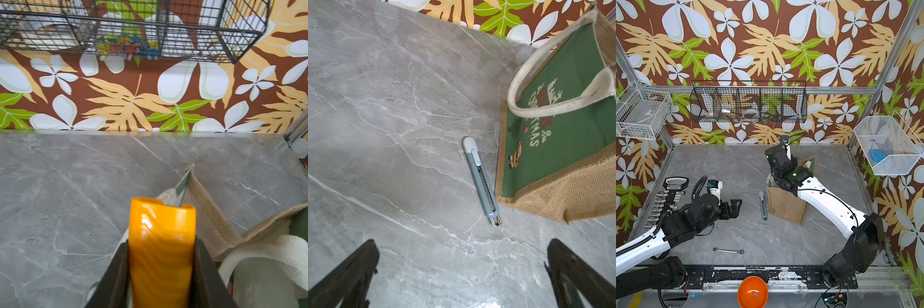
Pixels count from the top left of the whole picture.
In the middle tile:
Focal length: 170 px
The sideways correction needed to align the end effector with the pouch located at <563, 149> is 131 millimeters to the right.
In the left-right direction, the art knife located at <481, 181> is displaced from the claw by 37 millimeters to the right.
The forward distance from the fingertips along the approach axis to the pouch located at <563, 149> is 137 millimeters.
